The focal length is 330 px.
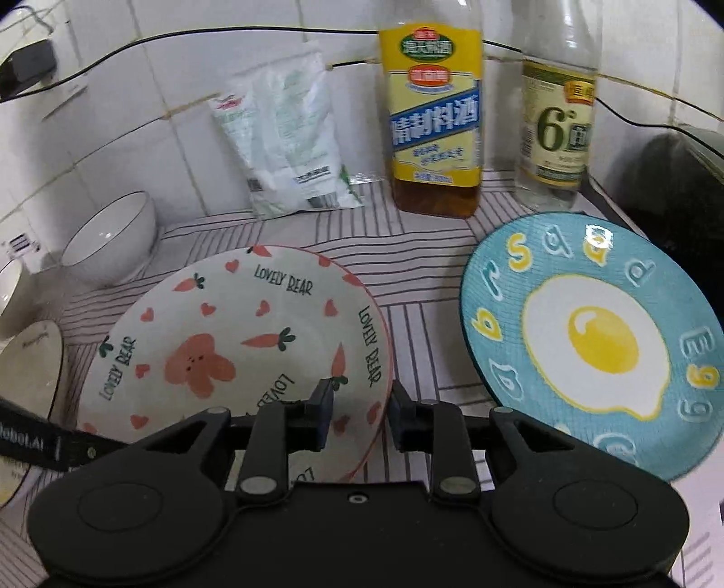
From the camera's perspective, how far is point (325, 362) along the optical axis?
0.190 meters

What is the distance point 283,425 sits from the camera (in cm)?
8.1

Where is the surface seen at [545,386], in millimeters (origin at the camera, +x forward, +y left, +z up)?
(161, -105, -42)

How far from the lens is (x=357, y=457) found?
4.96 inches

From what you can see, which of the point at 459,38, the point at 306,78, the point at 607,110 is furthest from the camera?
the point at 607,110

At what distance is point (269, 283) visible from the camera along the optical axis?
0.227m

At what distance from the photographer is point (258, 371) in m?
0.194

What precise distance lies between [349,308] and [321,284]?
0.028 meters

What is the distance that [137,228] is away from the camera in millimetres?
259

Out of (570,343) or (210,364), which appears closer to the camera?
(570,343)

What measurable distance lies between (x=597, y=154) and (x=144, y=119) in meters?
0.521

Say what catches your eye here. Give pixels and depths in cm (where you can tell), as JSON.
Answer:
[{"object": "blue egg plate", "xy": [597, 344], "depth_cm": 17.2}, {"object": "white packet", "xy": [289, 135], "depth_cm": 24.5}, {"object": "dark pot", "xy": [683, 190]}]

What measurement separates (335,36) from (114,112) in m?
0.238

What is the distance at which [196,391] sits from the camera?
0.623ft

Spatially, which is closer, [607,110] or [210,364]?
[210,364]

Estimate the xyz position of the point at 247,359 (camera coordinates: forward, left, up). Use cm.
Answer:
(20.1, 6.7, -3.1)

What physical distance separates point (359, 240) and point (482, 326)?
13.4cm

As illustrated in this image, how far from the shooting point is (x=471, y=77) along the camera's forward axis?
7.14 inches
